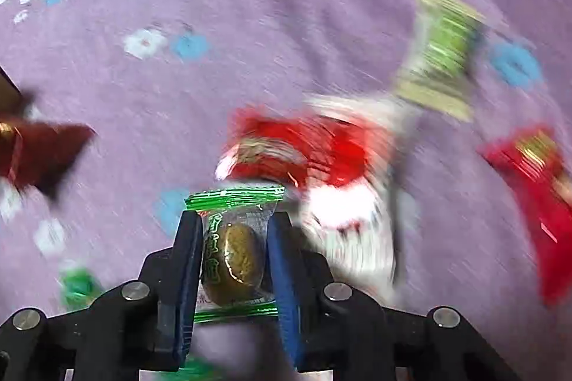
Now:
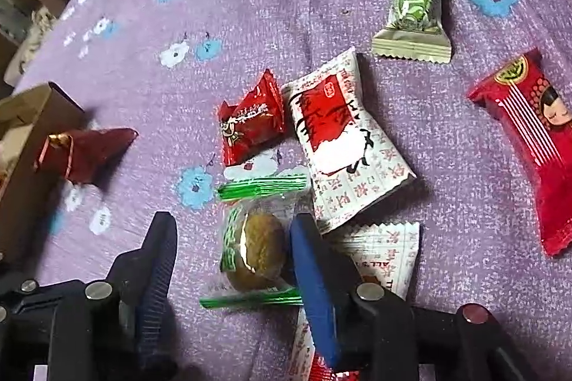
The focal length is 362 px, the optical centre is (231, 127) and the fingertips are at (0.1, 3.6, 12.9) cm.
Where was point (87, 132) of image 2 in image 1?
[33, 124]
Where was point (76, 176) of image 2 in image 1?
[20, 179]
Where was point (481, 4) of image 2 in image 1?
[501, 69]
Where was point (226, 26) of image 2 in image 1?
[215, 24]
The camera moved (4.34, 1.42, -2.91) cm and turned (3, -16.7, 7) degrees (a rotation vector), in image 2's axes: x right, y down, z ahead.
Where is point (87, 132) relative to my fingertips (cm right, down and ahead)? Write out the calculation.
In image 1: (33, 124)
Lens distortion: too large to triangulate
Estimated depth ≈ 21.0 cm
Right of the camera ≈ -8.8 cm
Down from the camera ≈ 0.3 cm
From the fingertips = (right, down, depth) - fingertips = (-8.8, 0.3, 21.0) - (0.1, 3.6, 12.9) = (-8.9, -3.3, 8.1) cm
Between the fingers? no
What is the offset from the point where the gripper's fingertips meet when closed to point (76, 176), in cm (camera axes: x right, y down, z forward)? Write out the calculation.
In image 1: (20, 179)
Lens distortion: too large to triangulate
Estimated depth ≈ 20.0 cm
Right of the camera ≈ -9.2 cm
Down from the camera ≈ 2.9 cm
From the fingertips = (right, down, depth) - fingertips = (-9.2, 2.9, 20.0) - (0.1, 3.6, 12.9) = (-9.3, -0.7, 7.1) cm
Between the fingers? no
